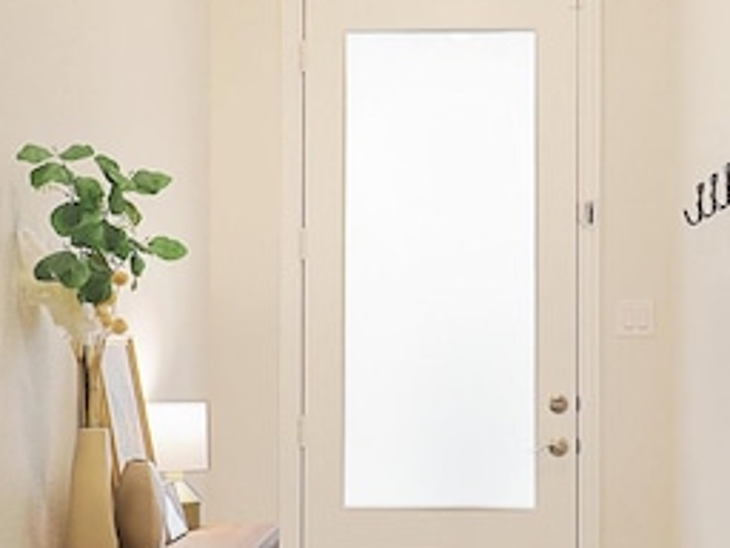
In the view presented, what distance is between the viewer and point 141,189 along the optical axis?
9.34ft

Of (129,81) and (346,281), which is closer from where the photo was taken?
(129,81)

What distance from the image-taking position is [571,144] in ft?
15.5

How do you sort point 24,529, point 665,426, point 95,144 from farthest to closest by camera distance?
point 665,426 > point 95,144 > point 24,529

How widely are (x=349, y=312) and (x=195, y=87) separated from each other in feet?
2.88

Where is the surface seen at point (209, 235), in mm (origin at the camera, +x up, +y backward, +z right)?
(125, -4800, -510)

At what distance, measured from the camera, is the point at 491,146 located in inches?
188

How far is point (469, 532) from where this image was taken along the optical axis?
468 centimetres

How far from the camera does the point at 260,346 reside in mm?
4788

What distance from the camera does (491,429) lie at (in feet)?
15.4

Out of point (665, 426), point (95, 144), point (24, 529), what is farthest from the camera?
point (665, 426)

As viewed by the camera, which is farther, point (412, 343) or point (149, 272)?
point (412, 343)

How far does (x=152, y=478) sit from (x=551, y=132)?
2.29 metres

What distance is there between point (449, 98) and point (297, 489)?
1376mm

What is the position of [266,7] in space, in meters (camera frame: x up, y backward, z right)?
(0.88, -4.84, -0.32)

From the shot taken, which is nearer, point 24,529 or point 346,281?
point 24,529

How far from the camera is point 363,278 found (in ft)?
15.7

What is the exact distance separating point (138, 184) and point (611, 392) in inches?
89.9

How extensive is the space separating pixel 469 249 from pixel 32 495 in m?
2.30

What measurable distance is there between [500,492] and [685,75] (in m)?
1.45

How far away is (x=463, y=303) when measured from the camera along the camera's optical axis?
4.74 m

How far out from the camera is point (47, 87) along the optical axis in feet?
9.38

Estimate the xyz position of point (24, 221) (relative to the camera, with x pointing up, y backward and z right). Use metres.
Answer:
(0.10, -2.72, -0.63)
